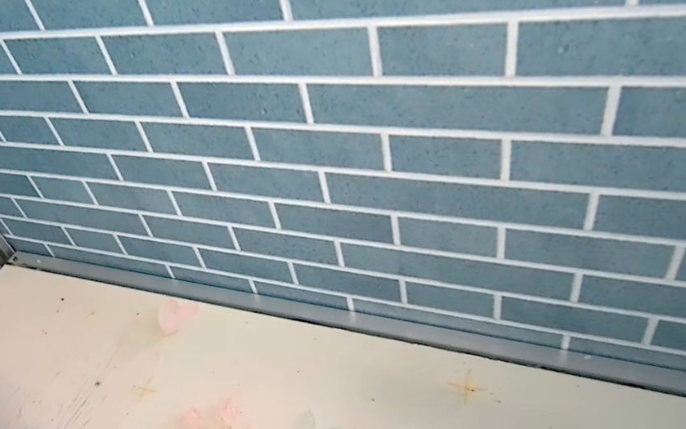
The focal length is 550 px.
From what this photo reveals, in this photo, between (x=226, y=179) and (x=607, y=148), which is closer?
(x=607, y=148)

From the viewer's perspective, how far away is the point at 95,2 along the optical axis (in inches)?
17.96

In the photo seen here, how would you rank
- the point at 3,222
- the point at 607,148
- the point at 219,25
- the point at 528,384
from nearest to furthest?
the point at 607,148 < the point at 219,25 < the point at 528,384 < the point at 3,222

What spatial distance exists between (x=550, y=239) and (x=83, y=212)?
53.3cm

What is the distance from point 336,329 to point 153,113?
27.6 centimetres

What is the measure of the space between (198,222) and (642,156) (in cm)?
42.2

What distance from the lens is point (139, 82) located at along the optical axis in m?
0.50

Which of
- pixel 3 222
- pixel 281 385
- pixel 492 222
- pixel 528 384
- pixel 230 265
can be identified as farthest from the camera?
pixel 3 222

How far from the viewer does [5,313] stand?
26.45 inches

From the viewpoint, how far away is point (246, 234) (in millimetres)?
595

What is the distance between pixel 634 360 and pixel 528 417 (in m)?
0.12

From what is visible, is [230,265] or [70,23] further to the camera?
[230,265]

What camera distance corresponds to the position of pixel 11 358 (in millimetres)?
616

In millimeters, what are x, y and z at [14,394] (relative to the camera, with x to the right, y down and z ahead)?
(-373, 191, 579)

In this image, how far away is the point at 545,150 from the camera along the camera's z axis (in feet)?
1.37

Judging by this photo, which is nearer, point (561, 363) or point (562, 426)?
point (562, 426)

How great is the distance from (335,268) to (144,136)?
0.764 feet

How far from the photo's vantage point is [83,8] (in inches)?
18.23

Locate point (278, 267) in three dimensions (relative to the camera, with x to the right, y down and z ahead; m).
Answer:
(-0.074, 0.058, 0.615)

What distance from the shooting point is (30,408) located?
0.56m

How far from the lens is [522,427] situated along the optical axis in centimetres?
48.2

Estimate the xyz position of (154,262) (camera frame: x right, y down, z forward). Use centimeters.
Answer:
(-24.7, 6.1, 69.5)

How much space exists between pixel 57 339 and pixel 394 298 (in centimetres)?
40.5
